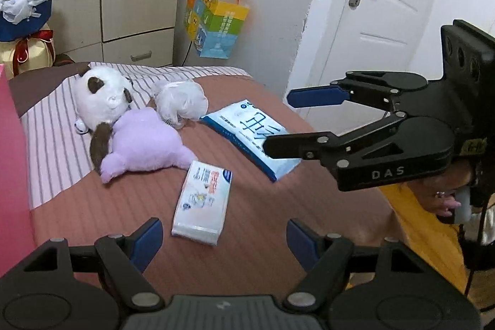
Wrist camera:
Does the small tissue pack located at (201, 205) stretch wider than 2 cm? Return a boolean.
True

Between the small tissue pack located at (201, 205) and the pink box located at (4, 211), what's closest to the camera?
The pink box.

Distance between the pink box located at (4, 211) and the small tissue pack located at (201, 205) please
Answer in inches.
6.6 in.

